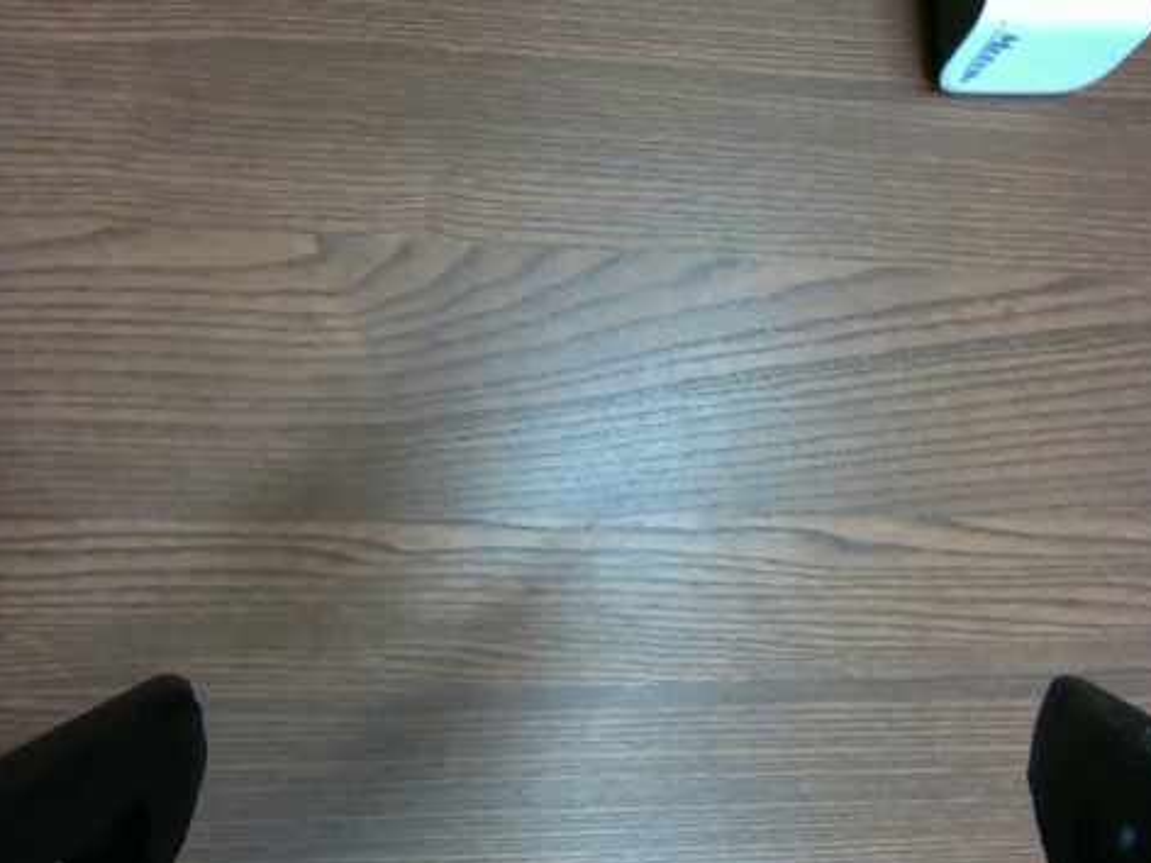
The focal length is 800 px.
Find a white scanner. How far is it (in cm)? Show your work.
Location: (1025, 47)
Edges: (940, 47), (1135, 47)
Size in the image = 1135 - 940 = 195 px
True size: about 8.6 cm
Depth = focal length * true size / size in the image = 800 * 8.6 / 195 = 35.3 cm
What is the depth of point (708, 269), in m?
0.361
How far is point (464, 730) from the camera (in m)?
0.328
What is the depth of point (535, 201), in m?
0.352
